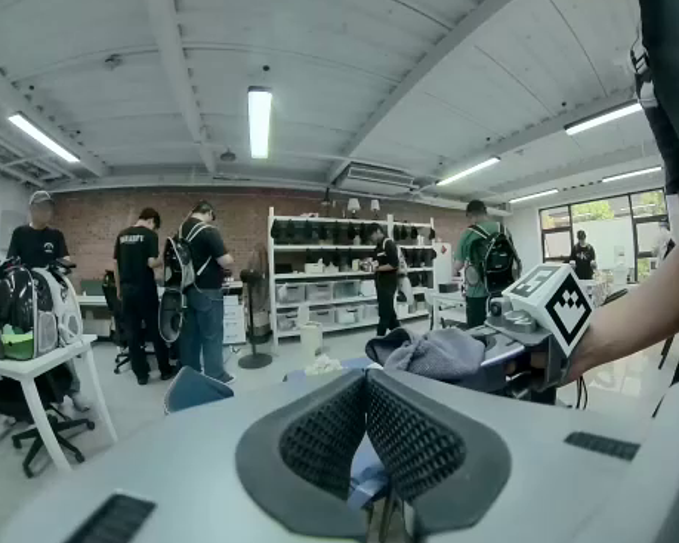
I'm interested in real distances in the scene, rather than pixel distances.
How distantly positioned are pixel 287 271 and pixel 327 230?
0.942 m

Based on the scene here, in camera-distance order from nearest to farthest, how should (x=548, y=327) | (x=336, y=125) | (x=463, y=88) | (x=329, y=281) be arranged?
1. (x=548, y=327)
2. (x=463, y=88)
3. (x=336, y=125)
4. (x=329, y=281)

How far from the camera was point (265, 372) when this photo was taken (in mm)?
2418

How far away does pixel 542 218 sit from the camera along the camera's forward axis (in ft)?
14.597

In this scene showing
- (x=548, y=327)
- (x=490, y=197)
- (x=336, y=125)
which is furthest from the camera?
(x=490, y=197)

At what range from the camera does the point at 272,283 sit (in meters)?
3.274

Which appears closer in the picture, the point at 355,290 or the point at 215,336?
the point at 215,336

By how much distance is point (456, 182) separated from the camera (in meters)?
4.486

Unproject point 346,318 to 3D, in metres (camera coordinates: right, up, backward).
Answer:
(0.118, -0.800, -3.747)

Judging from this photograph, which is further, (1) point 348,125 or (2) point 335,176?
(2) point 335,176

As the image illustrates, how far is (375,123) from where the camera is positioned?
7.797ft

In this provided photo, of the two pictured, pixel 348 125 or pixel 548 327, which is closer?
pixel 548 327

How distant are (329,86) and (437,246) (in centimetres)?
358.3

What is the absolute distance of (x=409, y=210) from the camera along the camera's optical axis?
483.8cm

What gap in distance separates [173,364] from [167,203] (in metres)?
2.663

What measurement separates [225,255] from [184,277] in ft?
1.406

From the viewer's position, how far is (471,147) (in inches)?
116.60

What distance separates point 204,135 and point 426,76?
2775 millimetres

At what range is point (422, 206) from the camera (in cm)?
496.7

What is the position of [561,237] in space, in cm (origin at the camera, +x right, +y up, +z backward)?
(552.1, 81.3, -404.1)

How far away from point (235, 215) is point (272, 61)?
8.709 ft

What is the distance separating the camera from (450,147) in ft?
9.975

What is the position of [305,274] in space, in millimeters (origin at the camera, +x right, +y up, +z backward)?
(-531, -47, -3500)
